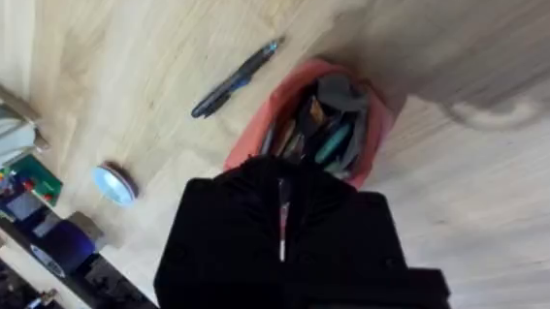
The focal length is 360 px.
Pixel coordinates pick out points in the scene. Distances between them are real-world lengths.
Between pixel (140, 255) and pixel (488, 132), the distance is 0.740 meters.
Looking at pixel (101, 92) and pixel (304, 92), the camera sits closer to pixel (304, 92).
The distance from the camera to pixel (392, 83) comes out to 0.251 meters.
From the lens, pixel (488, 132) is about 0.242 meters away.
